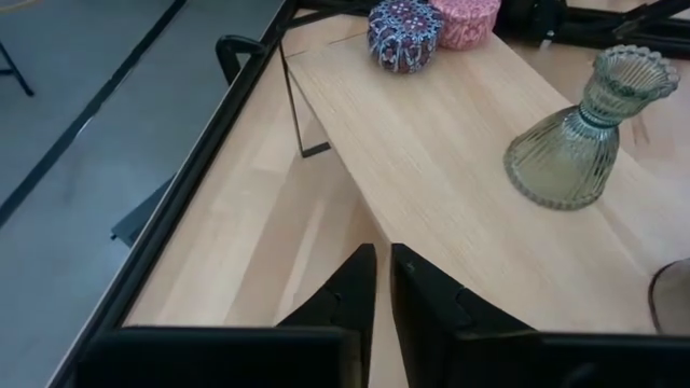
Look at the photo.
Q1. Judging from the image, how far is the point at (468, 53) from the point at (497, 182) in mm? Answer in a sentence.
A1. I'd say 143 mm.

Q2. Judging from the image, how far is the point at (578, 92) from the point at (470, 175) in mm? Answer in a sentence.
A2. I'd say 369 mm.

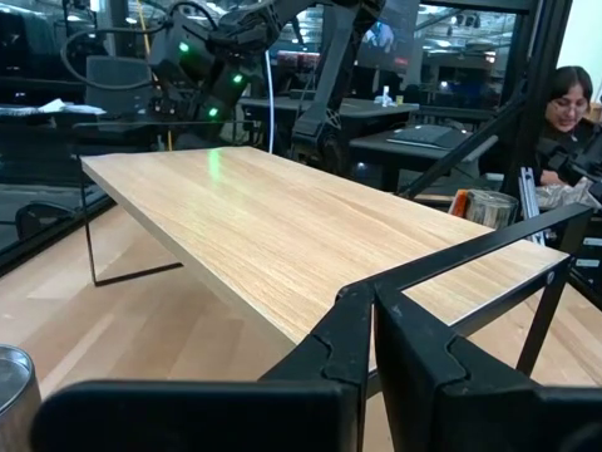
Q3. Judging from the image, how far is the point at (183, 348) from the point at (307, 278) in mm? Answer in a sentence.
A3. I'd say 229 mm.

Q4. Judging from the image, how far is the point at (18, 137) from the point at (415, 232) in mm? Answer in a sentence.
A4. I'd say 2371 mm.

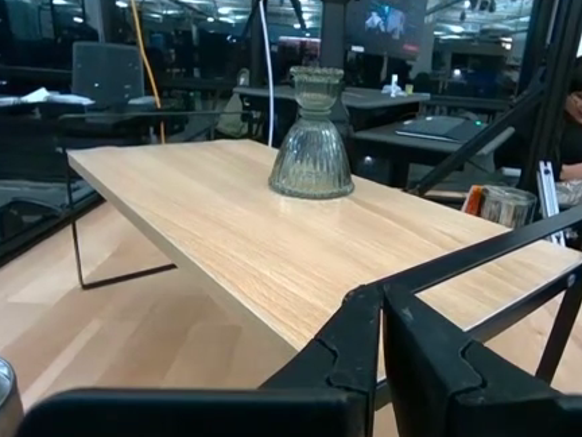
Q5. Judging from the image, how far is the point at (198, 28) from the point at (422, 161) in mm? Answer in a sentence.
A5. I'd say 2905 mm.

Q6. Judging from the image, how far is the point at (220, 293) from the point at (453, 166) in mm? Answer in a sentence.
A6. I'd say 627 mm.

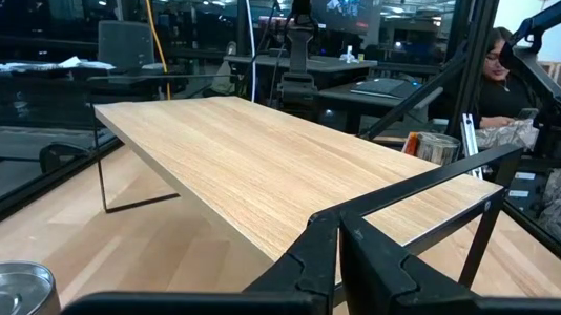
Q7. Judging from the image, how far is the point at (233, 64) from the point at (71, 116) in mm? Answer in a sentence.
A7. I'd say 2746 mm.

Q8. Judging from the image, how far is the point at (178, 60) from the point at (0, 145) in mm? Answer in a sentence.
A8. I'd say 1796 mm.

